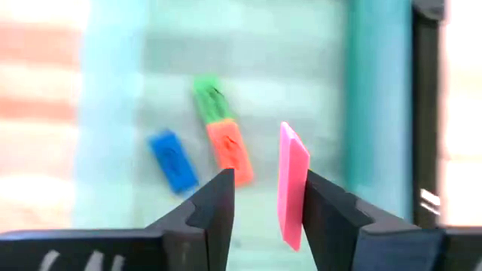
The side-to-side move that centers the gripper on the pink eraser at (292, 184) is 0.7 cm to the right.
